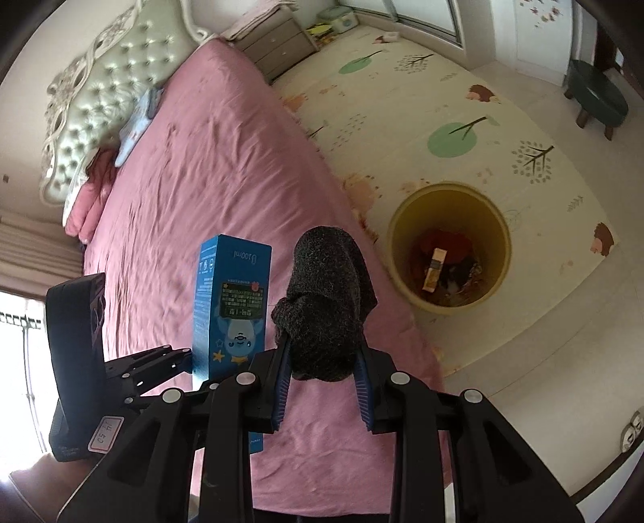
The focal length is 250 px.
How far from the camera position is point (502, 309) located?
581mm

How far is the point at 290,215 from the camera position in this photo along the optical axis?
1.126 feet

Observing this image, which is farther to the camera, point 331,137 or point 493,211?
point 331,137

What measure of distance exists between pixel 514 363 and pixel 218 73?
4.504 feet

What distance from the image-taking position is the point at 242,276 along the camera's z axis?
0.16 m

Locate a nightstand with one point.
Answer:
[278,44]

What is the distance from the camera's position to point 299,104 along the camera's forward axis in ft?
3.60

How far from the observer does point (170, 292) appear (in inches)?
17.50

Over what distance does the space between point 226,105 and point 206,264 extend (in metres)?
0.57

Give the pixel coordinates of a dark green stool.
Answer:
(600, 101)

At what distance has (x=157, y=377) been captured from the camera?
155 mm

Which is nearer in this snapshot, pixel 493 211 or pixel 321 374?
pixel 321 374

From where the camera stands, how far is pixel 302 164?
0.41 metres

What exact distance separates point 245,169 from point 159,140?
714 millimetres

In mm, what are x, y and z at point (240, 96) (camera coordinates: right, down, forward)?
(-204, -446, 495)

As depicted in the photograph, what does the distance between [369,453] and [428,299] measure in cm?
54.2

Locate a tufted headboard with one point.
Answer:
[93, 105]

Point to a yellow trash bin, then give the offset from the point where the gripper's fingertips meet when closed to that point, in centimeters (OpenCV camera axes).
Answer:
[499, 233], offset (38.2, -11.5, 29.5)

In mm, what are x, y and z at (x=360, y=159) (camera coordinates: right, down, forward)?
(155, -428, 877)

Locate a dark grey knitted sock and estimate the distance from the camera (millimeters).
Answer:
(326, 302), 100 millimeters

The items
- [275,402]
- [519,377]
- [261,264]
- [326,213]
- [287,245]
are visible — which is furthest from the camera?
[519,377]

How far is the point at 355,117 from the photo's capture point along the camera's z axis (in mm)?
926

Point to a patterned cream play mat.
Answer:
(443,101)
